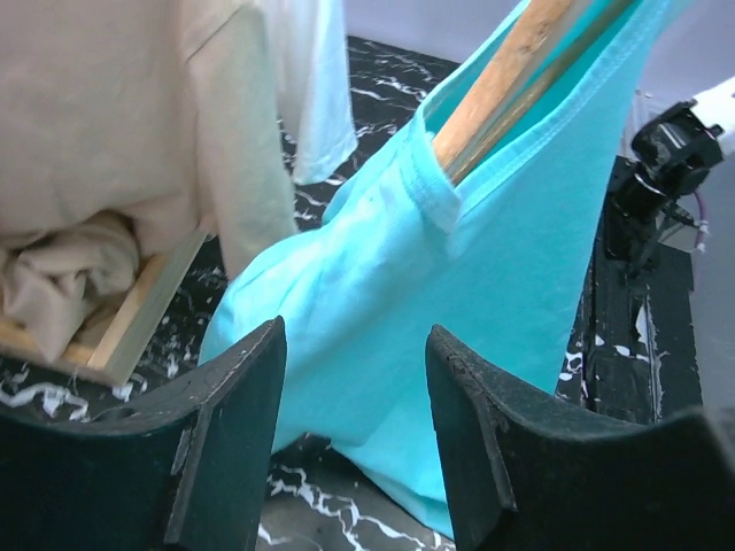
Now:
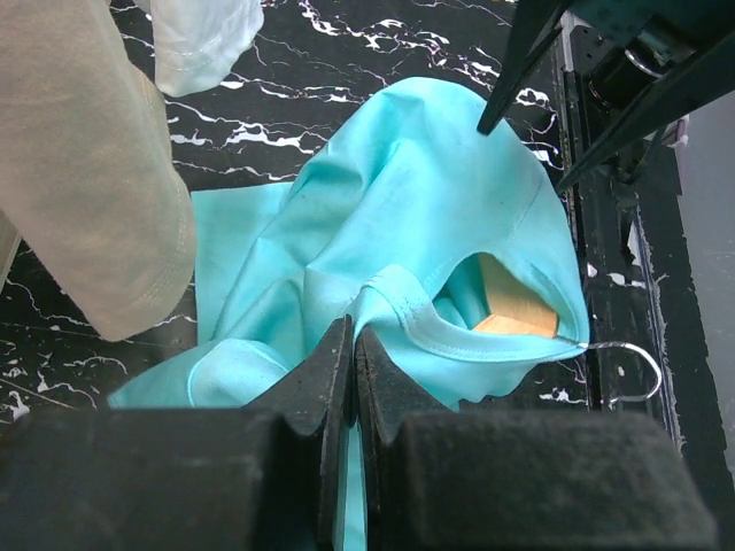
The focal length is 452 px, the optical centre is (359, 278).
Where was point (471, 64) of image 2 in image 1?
hidden
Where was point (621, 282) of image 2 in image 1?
[626, 354]
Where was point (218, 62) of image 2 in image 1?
[326, 167]
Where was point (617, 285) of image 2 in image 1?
[621, 355]
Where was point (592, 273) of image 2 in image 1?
[599, 343]
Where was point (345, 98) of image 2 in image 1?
hidden
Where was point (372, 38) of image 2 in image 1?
hidden
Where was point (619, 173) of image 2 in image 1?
[633, 268]
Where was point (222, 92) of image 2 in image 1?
[327, 187]
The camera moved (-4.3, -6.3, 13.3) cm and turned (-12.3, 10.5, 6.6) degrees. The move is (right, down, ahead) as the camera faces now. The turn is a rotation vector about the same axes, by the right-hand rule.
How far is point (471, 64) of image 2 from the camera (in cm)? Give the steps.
In image 1: hidden, so can't triangulate
Depth by eye: about 48.4 cm
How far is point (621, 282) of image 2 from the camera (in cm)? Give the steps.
In image 1: (626, 354)
Lens distortion: small
Corrected for the turn = (626, 354) rotated by (12.3, -10.5, -6.6) degrees = (524, 230)
Shift in x = 524 - 621 = -97 px
Pixels from centre = 524 - 359 = 165 px
Depth = (focal length * move right - pixels from centre * move ahead) / shift = (452 * (-4.3) - 165 * 13.3) / (-97) = (-1943.6 - 2194.5) / (-97) = -4138.1 / (-97) = 42.7 cm
